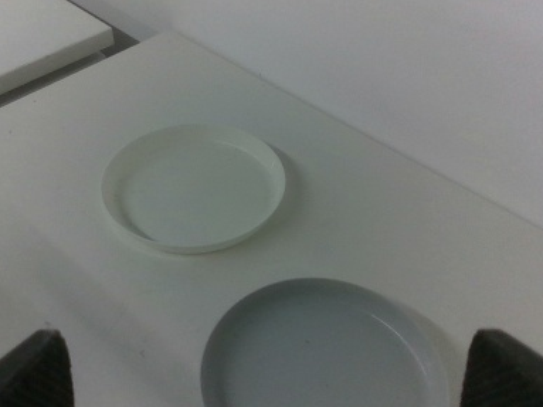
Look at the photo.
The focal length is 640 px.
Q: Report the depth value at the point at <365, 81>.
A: 27.5 in
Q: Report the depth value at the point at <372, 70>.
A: 26.8 in
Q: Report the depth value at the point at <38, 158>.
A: 26.7 in
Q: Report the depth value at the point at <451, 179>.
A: 26.7 in
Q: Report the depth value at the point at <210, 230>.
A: 24.0 in
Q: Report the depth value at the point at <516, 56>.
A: 22.2 in
